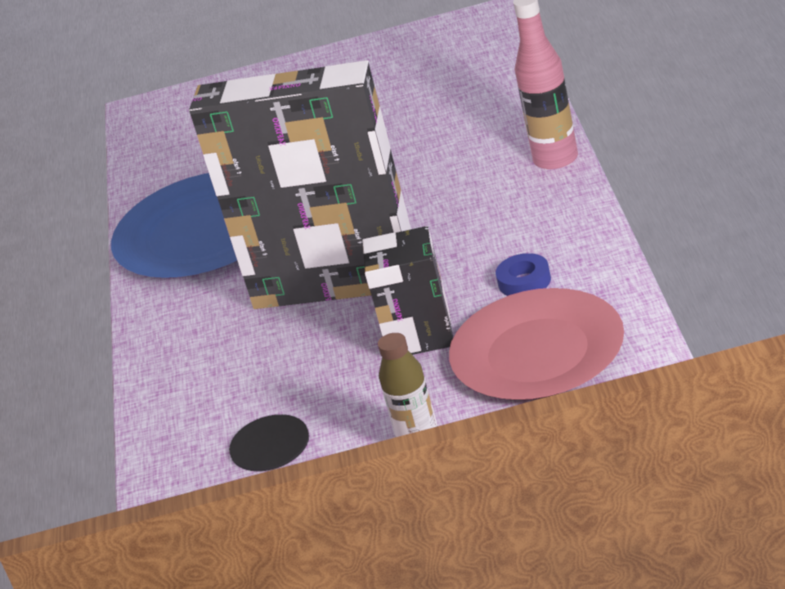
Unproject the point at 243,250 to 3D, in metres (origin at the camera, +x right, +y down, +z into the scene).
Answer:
(-0.180, -0.053, 2.191)

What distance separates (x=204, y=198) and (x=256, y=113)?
0.423 metres

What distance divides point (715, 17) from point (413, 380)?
2201 millimetres

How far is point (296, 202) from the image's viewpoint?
2.141m

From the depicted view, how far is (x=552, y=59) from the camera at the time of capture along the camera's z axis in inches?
89.63

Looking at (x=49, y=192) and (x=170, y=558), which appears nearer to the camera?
(x=170, y=558)

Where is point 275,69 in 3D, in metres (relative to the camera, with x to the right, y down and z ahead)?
(-0.178, -0.341, 2.747)

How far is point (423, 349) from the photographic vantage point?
6.877 ft

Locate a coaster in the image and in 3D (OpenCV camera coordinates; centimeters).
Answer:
(269, 442), at (-13.7, 16.5, 202.1)

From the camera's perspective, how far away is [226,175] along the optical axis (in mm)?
2128

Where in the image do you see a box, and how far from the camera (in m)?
(408, 289), 2.046 m

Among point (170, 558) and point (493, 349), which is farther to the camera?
point (493, 349)

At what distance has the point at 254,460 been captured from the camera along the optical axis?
200.2 centimetres

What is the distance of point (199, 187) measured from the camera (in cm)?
249.1

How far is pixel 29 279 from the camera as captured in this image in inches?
143.20

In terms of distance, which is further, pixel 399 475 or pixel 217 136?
pixel 217 136

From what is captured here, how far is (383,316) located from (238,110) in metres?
0.288

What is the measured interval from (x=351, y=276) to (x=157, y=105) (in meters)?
0.668

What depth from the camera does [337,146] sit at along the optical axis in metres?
2.089
